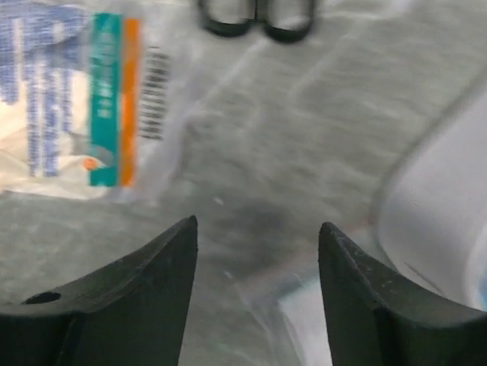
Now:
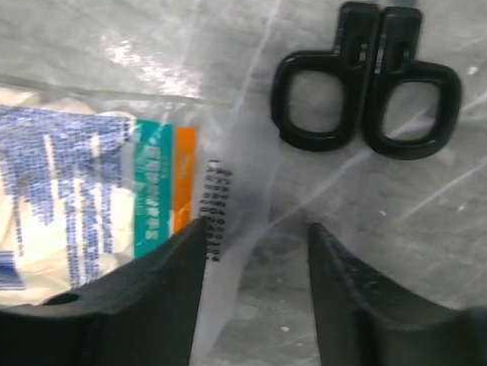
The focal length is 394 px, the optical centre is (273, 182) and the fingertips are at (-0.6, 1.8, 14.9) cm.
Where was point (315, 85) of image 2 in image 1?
out of view
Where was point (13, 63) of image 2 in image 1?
out of view
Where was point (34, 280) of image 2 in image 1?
out of view
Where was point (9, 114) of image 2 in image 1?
out of view
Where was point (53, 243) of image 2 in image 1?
[15, 122]
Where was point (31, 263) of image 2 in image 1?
out of view
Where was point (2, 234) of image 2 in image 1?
out of view
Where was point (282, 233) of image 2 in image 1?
[207, 109]
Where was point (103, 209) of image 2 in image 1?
[62, 89]
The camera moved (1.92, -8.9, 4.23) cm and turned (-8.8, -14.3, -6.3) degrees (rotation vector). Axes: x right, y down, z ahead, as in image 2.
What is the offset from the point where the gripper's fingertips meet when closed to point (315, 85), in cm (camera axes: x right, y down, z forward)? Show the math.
In image 1: out of view, so can't triangulate
Estimated depth ≈ 13.0 cm
Right of the camera = (x - centre x) * depth / focal length = (315 - 273) * 13.0 / 394 = 1.4 cm
Down from the camera = (y - centre y) * depth / focal length = (85 - 182) * 13.0 / 394 = -3.2 cm
Offset = (right, down, depth) - fingertips = (1.4, -3.2, 13.0) - (-0.6, 1.8, 14.9) = (2.0, -5.0, -1.9) cm
Between the fingers? no
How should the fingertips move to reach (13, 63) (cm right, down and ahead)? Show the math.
In image 1: out of view, so can't triangulate
Estimated depth ≈ 13.0 cm
Right of the camera = (x - centre x) * depth / focal length = (13 - 273) * 13.0 / 394 = -8.6 cm
Down from the camera = (y - centre y) * depth / focal length = (63 - 182) * 13.0 / 394 = -3.9 cm
Offset = (right, down, depth) - fingertips = (-8.6, -3.9, 13.0) - (-0.6, 1.8, 14.9) = (-8.0, -5.7, -1.9) cm
Between the fingers? no
